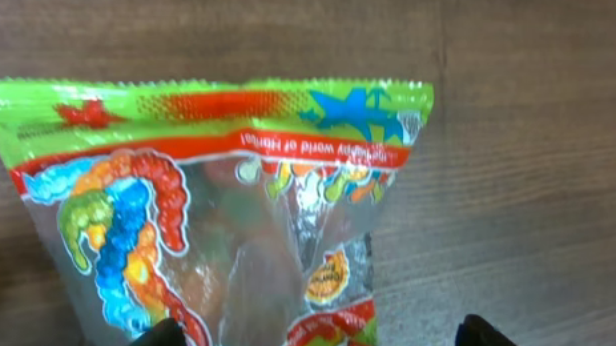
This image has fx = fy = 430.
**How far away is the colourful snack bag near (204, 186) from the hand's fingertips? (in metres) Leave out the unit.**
0.058

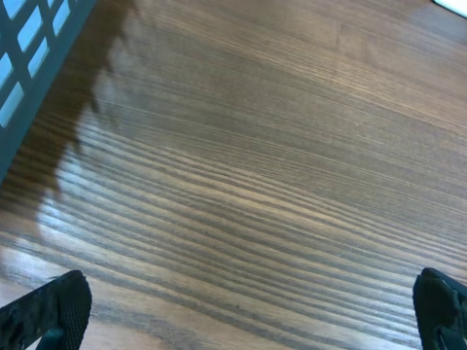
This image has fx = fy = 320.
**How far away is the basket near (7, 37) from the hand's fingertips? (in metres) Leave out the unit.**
0.166

